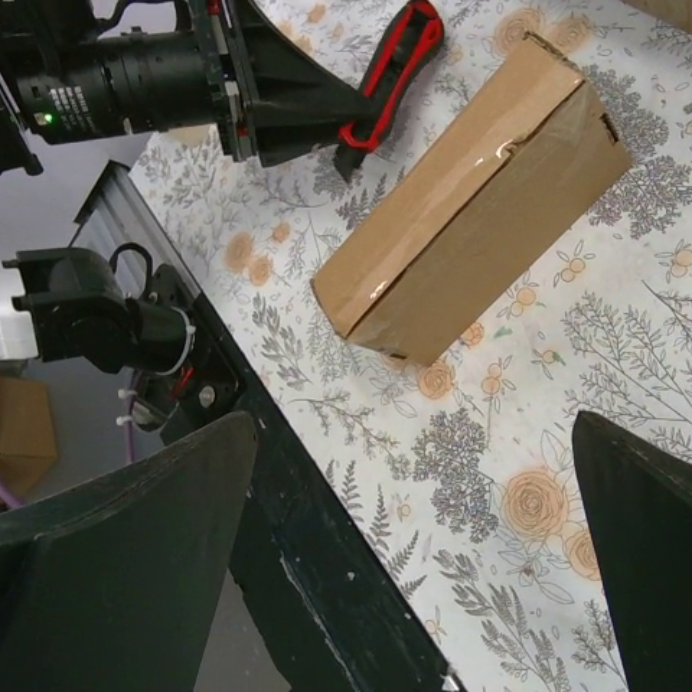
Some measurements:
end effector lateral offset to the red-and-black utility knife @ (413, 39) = Left by 4 mm
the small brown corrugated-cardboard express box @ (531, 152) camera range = 279 mm
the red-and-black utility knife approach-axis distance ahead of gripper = 361 mm
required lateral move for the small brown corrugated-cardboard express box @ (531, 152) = Right
